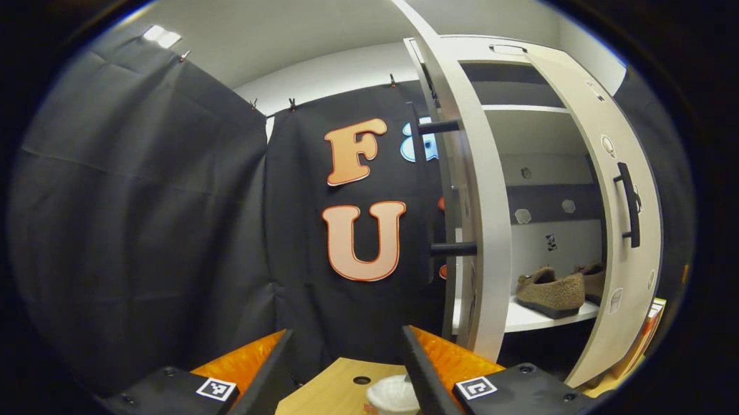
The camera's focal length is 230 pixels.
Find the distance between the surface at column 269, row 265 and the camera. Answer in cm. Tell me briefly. The z-distance from the camera to the surface at column 269, row 265 is 83.4 centimetres.
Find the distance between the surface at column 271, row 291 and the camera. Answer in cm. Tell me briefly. The z-distance from the camera to the surface at column 271, row 291 is 79.8 centimetres.
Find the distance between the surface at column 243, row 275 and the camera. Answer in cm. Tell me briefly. The z-distance from the camera to the surface at column 243, row 275 is 73.3 centimetres.
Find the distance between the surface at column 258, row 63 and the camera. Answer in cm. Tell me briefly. The z-distance from the camera to the surface at column 258, row 63 is 165.6 centimetres.
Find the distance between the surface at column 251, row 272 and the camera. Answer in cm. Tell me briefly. The z-distance from the camera to the surface at column 251, row 272 is 76.0 centimetres.
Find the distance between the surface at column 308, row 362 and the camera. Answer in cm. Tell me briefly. The z-distance from the camera to the surface at column 308, row 362 is 77.6 centimetres.
